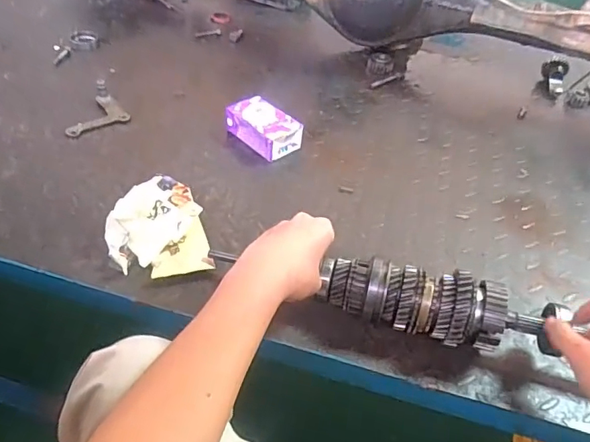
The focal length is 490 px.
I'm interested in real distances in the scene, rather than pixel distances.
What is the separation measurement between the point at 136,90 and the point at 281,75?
263mm

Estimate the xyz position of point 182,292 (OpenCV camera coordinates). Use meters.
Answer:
(-0.123, 0.079, 0.532)

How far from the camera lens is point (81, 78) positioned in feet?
2.746

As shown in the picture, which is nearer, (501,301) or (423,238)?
(501,301)

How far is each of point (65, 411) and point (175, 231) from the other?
0.240 m

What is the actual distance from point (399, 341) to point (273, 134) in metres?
0.352

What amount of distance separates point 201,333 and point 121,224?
24.7 cm

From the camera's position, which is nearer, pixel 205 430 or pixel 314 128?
pixel 205 430

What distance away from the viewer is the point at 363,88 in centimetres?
88.8

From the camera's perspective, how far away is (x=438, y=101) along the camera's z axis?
0.884m

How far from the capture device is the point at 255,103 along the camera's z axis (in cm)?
74.9

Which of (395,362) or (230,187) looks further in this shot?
(230,187)

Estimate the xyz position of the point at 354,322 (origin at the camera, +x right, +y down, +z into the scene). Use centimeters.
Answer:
(6.3, 10.8, 51.8)

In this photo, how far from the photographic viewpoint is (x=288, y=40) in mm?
1012

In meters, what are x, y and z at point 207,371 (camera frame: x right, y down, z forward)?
(-0.061, 0.105, 0.340)

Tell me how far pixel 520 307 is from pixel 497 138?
14.14 inches

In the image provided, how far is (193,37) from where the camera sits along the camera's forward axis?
3.265 feet

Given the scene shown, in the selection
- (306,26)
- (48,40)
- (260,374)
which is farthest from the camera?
(306,26)

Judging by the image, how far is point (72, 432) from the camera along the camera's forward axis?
0.380m

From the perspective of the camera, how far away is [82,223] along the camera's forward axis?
0.600 metres

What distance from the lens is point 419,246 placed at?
24.33 inches

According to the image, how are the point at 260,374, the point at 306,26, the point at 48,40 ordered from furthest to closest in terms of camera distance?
1. the point at 306,26
2. the point at 48,40
3. the point at 260,374

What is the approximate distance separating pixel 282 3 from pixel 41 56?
1.727ft
